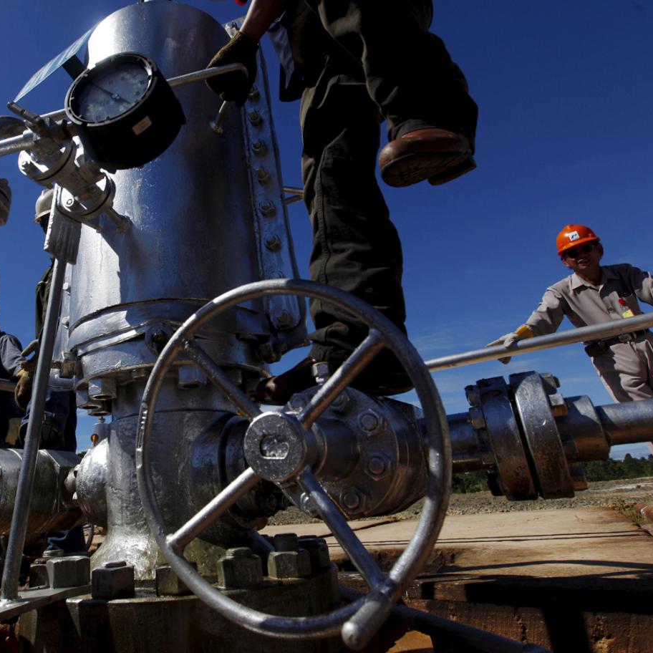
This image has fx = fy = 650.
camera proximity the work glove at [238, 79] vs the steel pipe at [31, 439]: the steel pipe
